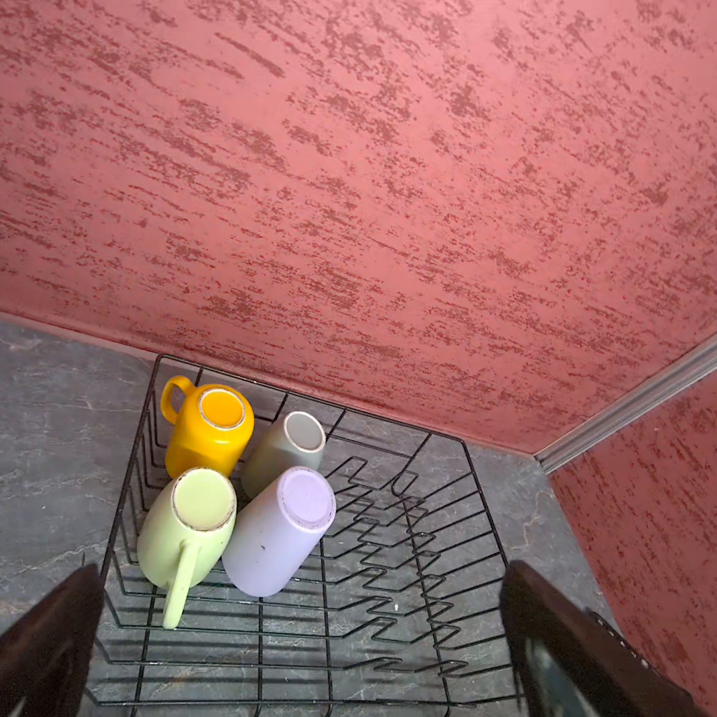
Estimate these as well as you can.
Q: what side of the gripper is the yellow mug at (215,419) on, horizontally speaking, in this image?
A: left
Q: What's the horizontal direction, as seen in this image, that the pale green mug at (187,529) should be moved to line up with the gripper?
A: right
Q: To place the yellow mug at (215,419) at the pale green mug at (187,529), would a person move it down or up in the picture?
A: down
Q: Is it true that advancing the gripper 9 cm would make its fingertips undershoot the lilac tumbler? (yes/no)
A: yes
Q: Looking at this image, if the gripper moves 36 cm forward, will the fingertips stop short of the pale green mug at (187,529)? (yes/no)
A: no
